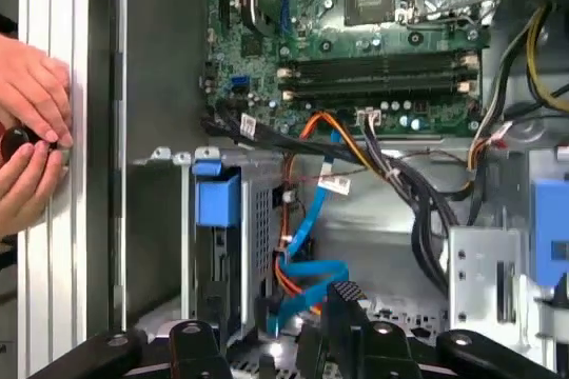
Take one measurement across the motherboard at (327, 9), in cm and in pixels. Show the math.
Actual size ~ 25.2 cm
Edge pixels: (209, 9), (492, 9)
Size in the image = 492 - 209 = 283 px
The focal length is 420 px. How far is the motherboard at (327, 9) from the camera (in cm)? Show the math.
Distance from the camera = focal length * actual size / size in the image = 420 * 25.2 / 283 = 37.4 cm
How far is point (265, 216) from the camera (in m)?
0.298
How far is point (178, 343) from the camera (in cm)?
9.8
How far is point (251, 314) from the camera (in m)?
0.270
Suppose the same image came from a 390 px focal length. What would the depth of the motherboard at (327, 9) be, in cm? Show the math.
Distance from the camera = focal length * actual size / size in the image = 390 * 25.2 / 283 = 34.7 cm
